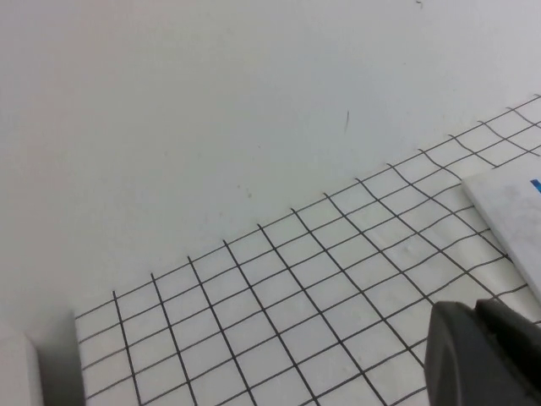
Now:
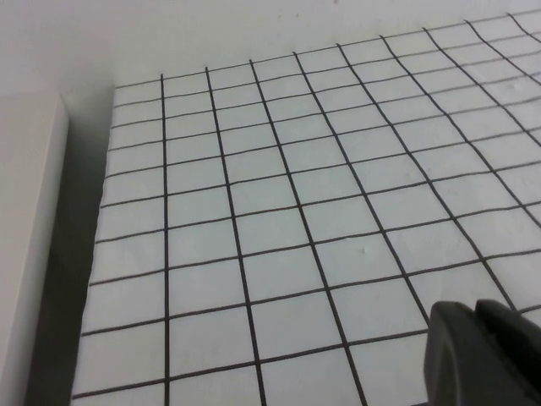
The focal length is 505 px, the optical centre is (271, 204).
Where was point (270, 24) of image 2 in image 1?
[198, 228]
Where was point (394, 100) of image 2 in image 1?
[318, 283]
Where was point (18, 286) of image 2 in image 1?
out of view
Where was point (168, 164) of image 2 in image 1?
[144, 403]
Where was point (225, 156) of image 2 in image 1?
[191, 381]
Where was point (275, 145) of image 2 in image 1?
[232, 358]
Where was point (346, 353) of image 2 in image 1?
out of view
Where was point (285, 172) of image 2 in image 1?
[246, 390]
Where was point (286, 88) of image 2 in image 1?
[225, 286]
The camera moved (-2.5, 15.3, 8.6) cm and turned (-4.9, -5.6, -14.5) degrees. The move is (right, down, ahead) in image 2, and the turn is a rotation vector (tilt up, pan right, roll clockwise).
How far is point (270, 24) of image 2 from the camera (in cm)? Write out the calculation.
In image 1: (198, 228)
Lens distortion: small
Without the rotation = (198, 228) rotated by (4.9, 5.6, 14.5) degrees = (249, 172)
Disparity in y = 172 - 24 = 148 px
Pixels from centre = 172 - 204 = -32 px
Depth = (focal length * move down - pixels from centre * move ahead) / disparity = (505 * 15.3 - (-32) * 8.6) / 148 = (7726.5 - (-275.2)) / 148 = 8001.7 / 148 = 54.1 cm
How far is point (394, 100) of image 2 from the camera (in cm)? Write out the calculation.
In image 1: (318, 283)
Lens distortion: small
Without the rotation = (318, 283) rotated by (4.9, 5.6, 14.5) degrees = (351, 256)
Disparity in y = 256 - 100 = 156 px
Pixels from centre = 256 - 204 = 52 px
Depth = (focal length * move down - pixels from centre * move ahead) / disparity = (505 * 15.3 - 52 * 8.6) / 156 = (7726.5 - 447.2) / 156 = 7279.3 / 156 = 46.7 cm
